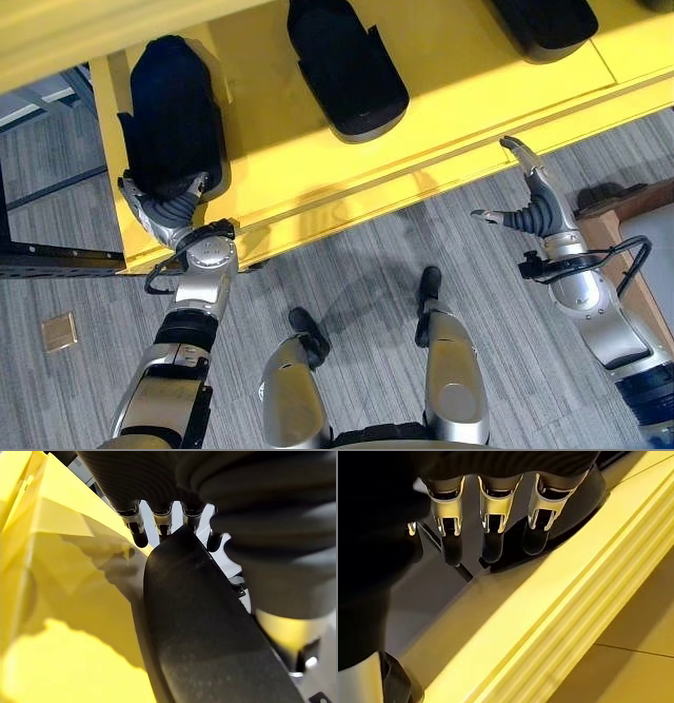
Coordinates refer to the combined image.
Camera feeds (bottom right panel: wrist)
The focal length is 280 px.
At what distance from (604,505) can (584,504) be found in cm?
2.9

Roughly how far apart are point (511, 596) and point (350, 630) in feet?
0.926

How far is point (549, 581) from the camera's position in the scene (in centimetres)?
29.2

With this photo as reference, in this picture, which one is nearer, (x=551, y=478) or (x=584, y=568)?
(x=551, y=478)

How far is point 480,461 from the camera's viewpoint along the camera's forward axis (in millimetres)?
84

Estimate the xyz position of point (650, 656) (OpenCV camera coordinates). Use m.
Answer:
(0.296, 0.167, 0.597)

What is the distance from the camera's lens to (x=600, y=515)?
1.136 ft

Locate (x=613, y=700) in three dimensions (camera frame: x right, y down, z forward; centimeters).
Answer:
(21.6, 25.0, 56.5)

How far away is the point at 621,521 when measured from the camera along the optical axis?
28.6cm

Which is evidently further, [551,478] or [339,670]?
[551,478]

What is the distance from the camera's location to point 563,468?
3.71 inches

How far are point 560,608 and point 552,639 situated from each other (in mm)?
27

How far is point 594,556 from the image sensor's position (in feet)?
0.862

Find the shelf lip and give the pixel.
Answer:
[562, 645]

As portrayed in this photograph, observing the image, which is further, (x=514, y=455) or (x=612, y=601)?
(x=612, y=601)

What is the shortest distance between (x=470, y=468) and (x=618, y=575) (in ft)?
0.674

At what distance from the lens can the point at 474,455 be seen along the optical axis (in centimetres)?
8.2

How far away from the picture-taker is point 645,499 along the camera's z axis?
29.1 cm
